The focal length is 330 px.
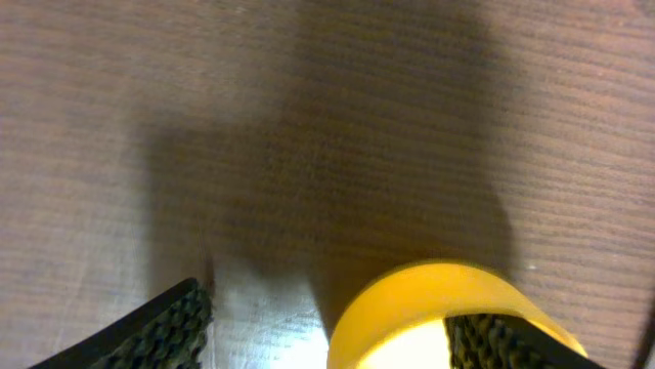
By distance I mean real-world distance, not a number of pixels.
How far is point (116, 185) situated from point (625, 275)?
165 mm

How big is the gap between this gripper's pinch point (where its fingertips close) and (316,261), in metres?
0.012

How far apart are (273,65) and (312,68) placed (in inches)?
0.42

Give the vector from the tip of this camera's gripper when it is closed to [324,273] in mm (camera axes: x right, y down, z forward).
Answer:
(-1, -7, 6)

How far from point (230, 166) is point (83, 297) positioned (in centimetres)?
5.8

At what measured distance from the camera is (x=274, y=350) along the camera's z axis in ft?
0.338

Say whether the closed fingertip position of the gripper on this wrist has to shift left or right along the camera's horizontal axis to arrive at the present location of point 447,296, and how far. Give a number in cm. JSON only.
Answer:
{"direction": "right", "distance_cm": 2.8}

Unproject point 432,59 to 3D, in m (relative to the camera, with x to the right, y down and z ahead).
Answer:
(0.029, -0.036, 0.096)

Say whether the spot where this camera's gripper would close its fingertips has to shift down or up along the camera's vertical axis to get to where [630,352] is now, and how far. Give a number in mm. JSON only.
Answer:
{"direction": "down", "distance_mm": 25}

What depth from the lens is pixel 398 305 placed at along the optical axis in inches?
3.17

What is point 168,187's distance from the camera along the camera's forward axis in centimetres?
9.4

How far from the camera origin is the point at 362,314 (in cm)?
8.9

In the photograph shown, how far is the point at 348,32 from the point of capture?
0.092 m

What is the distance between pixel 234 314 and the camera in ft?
0.330

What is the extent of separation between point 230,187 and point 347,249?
3.9 centimetres

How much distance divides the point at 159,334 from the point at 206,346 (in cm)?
3.2

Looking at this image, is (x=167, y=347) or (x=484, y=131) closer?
(x=167, y=347)

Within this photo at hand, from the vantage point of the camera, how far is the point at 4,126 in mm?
87

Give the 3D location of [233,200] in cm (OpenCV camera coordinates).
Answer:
(-2.8, 0.5, 9.6)

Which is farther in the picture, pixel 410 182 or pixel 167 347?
pixel 410 182

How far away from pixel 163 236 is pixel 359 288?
6.0 centimetres

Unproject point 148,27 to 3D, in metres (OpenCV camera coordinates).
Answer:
(-0.048, -0.042, 0.087)

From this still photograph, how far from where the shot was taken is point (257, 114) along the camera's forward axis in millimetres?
93

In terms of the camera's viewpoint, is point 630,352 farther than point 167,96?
Yes

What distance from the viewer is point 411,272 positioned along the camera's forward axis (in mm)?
97
